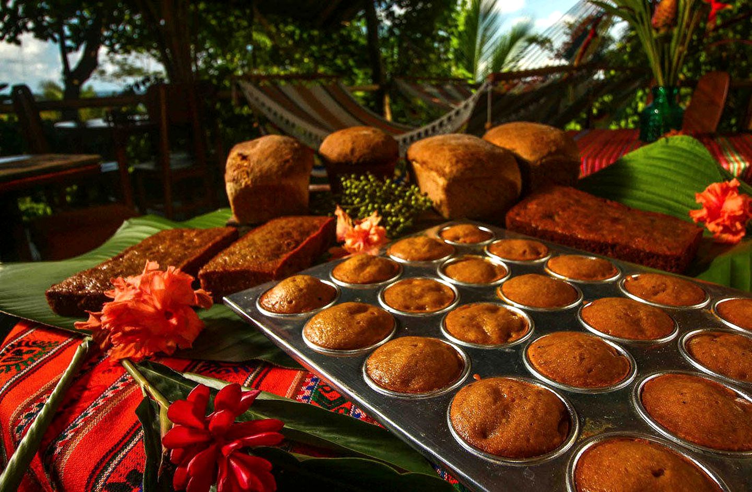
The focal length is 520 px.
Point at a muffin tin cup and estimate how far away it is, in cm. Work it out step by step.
Pixel: (534, 458)
Edge pixels: (457, 442), (579, 425)
Size in pixels = √((579 - 457)² + (442 - 425)²) = 123 px
True size ≈ 6.6 cm
Distance from the camera = focal length · true size / size in pixels = 520 · 6.6 / 123 = 27.9 cm
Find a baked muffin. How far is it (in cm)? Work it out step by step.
Pixel: (509, 418)
Edge pixels: (450, 408), (569, 427)
Size in pixels = √((569 - 450)² + (427 - 408)²) = 121 px
True size ≈ 6.8 cm
Distance from the camera = focal length · true size / size in pixels = 520 · 6.8 / 121 = 29.2 cm
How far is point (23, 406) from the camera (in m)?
0.357
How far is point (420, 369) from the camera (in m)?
0.330
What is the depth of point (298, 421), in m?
0.299
